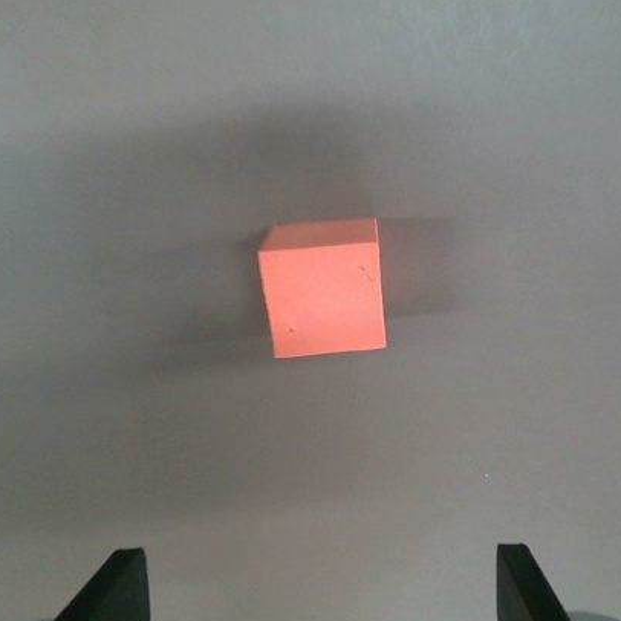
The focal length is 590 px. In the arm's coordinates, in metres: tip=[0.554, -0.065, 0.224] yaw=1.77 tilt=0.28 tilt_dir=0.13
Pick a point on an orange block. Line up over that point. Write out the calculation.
Orange block: at (318, 265)
Going straight down, the gripper lands at: (345, 324)
Gap right in the image ≈ -0.012 m
Gap up in the image ≈ 0.034 m
Image right, in the arm's axes = (cos(yaw), sin(yaw)) = (cos(1.77), sin(1.77)) = (-0.198, 0.980)
Image up, in the arm's axes = (-sin(yaw), cos(yaw)) = (-0.980, -0.198)
Move = gap right * image right + gap up * image up = -0.012 * (-0.198, 0.980) + 0.034 * (-0.980, -0.198) = (-0.031, -0.018) m
Goal = tip + move = (0.554, -0.065) + (-0.031, -0.018) = (0.523, -0.083) m
Distance to move = sqrt((-0.031)^2 + (-0.018)^2) = 0.036 m
Already lined up (within 0.02 m)? 0.036 >= 0.02, so no
